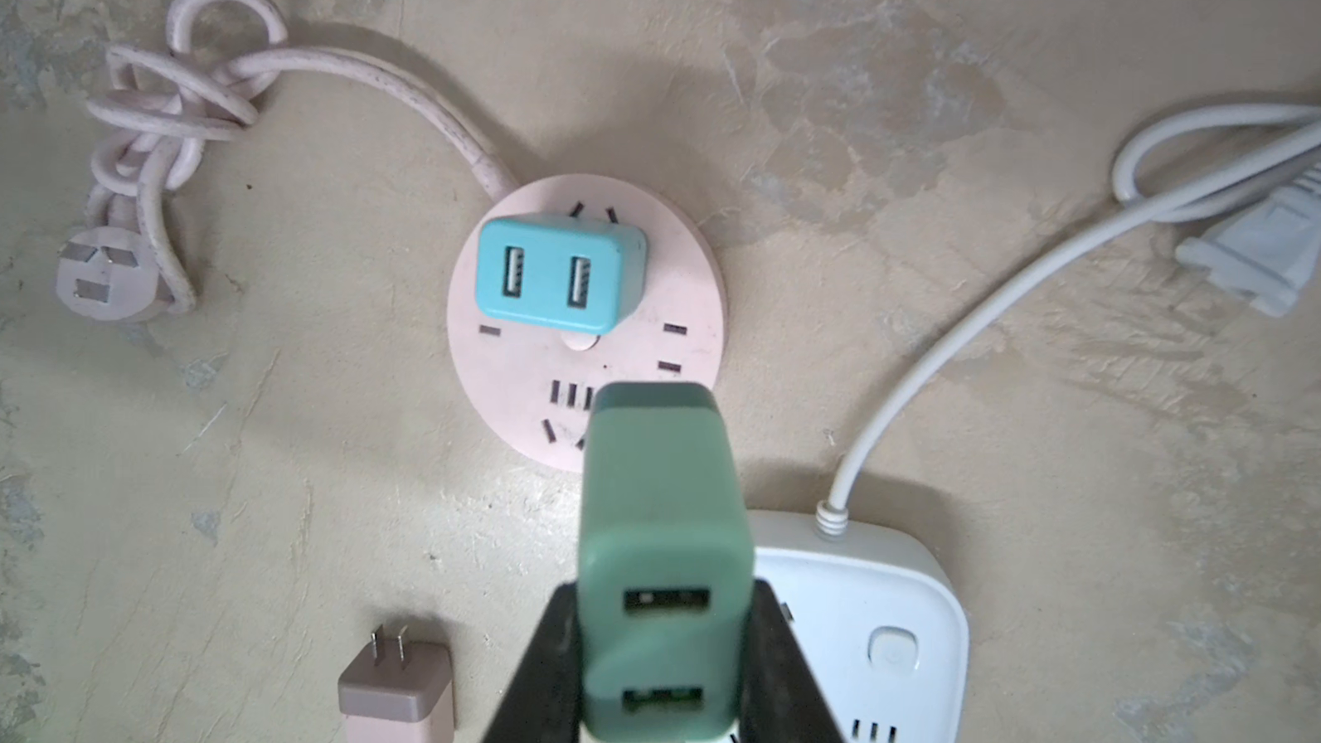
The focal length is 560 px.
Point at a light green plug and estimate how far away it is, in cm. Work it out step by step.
Pixel: (664, 528)
Endpoints: (579, 563), (753, 563)
Size in pixels = 753 - 579 = 174 px
Physical size ≈ 2.4 cm
Distance from the camera = focal length · physical size / size in pixels = 560 · 2.4 / 174 = 7.7 cm
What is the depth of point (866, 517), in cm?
22.0
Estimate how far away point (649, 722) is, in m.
0.079
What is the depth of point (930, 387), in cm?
21.0
